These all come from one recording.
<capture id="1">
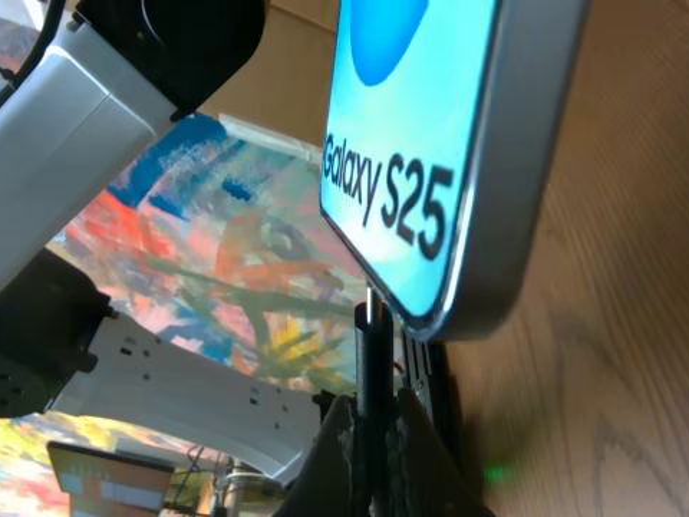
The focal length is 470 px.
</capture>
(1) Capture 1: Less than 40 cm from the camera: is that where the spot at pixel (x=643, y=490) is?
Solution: yes
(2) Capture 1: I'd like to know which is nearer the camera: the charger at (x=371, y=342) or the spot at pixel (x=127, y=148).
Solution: the charger at (x=371, y=342)
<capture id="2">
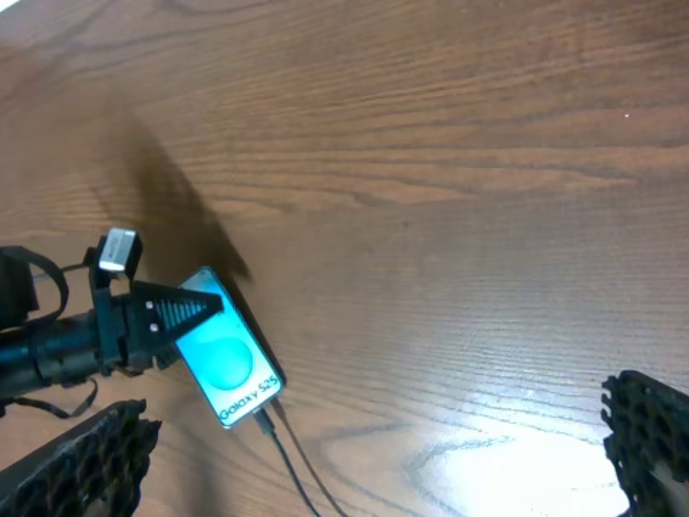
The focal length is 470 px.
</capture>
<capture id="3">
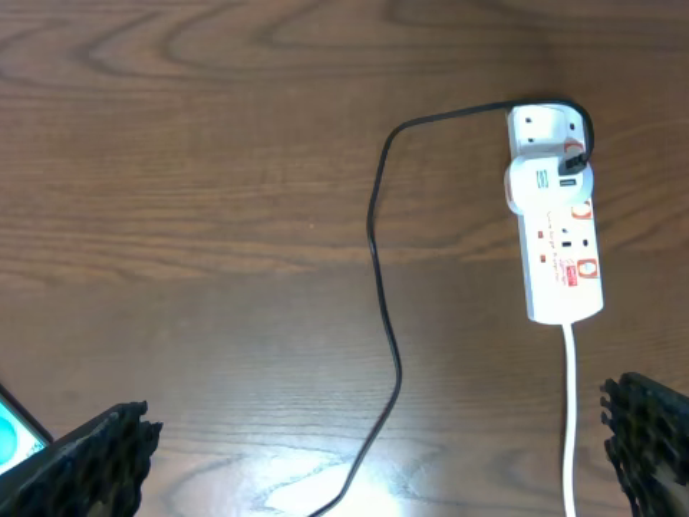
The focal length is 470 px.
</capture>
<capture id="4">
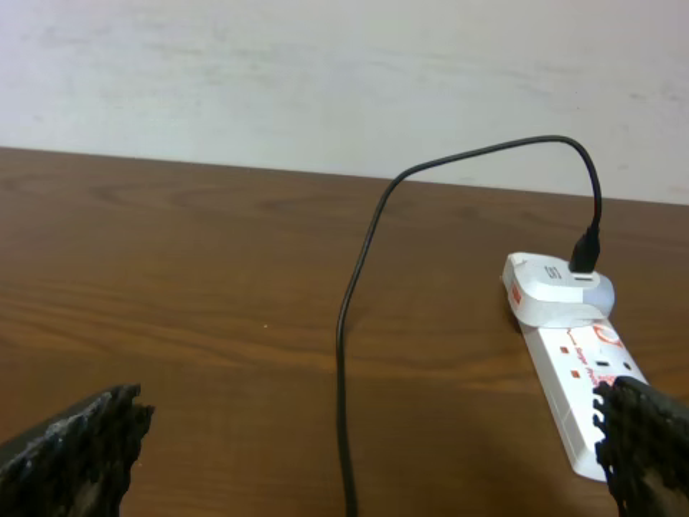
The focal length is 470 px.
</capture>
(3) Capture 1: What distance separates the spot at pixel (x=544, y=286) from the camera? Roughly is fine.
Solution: 41 cm
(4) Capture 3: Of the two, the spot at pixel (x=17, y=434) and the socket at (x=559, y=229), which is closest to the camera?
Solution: the socket at (x=559, y=229)
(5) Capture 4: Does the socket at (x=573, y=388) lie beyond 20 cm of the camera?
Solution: yes
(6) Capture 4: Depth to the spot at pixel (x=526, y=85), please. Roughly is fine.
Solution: 55 cm
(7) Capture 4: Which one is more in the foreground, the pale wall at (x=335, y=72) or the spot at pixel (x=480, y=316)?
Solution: the spot at pixel (x=480, y=316)
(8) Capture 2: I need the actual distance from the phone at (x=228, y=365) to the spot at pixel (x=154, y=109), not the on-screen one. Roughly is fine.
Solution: 31 cm
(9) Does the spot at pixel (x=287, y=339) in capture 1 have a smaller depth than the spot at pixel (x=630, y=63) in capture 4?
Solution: no
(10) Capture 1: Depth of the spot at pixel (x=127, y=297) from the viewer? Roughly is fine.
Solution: 116 cm
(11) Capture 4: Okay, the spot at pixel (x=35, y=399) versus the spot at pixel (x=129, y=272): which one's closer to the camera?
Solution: the spot at pixel (x=35, y=399)
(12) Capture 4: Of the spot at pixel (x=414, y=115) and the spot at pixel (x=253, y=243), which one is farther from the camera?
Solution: the spot at pixel (x=414, y=115)
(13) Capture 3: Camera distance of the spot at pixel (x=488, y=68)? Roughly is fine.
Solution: 46 cm
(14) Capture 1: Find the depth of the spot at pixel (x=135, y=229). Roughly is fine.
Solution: 99 cm
